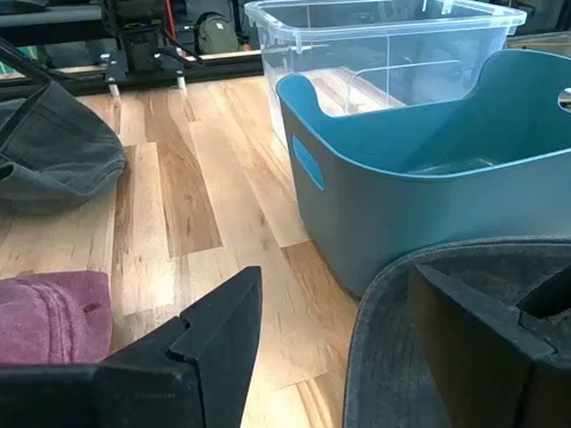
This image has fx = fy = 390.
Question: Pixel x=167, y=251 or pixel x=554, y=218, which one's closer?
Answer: pixel x=554, y=218

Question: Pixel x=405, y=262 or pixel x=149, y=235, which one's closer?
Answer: pixel x=405, y=262

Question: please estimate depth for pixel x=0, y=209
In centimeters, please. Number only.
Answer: 36.9

